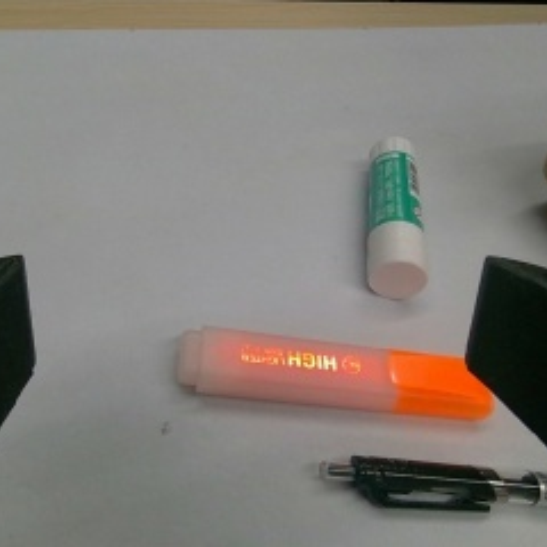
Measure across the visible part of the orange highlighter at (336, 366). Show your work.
Actual span ≈ 2.3 cm
Edge pixels: (332, 405), (339, 344)
Span in pixels = √((339 - 332)² + (405 - 344)²) = 61 px
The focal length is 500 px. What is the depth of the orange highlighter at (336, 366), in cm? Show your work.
Distance = focal length × actual span / span in pixels = 500 × 2.3 / 61 = 18.9 cm
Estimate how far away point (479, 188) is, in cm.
29.5
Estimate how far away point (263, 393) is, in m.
0.181
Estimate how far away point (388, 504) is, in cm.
16.6
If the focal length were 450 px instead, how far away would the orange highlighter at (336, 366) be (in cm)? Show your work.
Distance = focal length × actual span / span in pixels = 450 × 2.3 / 61 = 17.0 cm
